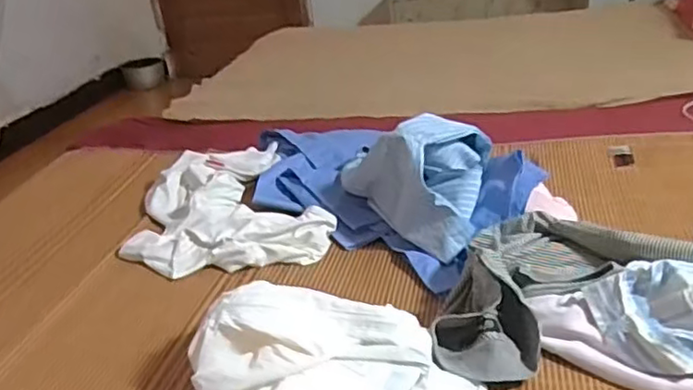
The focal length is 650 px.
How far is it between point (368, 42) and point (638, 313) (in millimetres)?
1632

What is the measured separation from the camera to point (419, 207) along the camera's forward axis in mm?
892

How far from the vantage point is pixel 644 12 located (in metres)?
1.978

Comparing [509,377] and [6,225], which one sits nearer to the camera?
[509,377]

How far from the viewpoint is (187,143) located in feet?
5.003

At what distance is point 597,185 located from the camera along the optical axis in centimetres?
106.9

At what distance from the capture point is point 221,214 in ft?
3.421

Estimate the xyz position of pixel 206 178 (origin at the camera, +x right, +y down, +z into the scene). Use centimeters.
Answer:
(-24.7, -2.9, 114.8)

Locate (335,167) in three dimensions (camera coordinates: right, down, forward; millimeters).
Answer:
(-18, -47, 1131)

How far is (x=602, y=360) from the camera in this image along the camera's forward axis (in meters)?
0.674

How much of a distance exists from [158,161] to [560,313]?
841 millimetres

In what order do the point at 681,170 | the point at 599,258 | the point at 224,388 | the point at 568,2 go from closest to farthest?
the point at 224,388
the point at 599,258
the point at 681,170
the point at 568,2

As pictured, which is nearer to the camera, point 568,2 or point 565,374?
point 565,374

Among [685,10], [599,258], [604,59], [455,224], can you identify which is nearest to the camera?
[599,258]

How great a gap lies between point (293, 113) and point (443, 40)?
2.098 ft

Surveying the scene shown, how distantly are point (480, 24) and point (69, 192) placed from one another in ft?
4.979

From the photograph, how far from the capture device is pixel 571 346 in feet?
2.270

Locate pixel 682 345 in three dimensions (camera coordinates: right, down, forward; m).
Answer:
(0.328, 0.147, 0.635)

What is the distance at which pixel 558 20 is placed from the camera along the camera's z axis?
206.7 cm

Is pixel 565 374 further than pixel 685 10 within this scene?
No

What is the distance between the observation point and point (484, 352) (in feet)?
2.199

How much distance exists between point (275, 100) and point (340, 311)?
1264mm

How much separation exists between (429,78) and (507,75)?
22.2cm
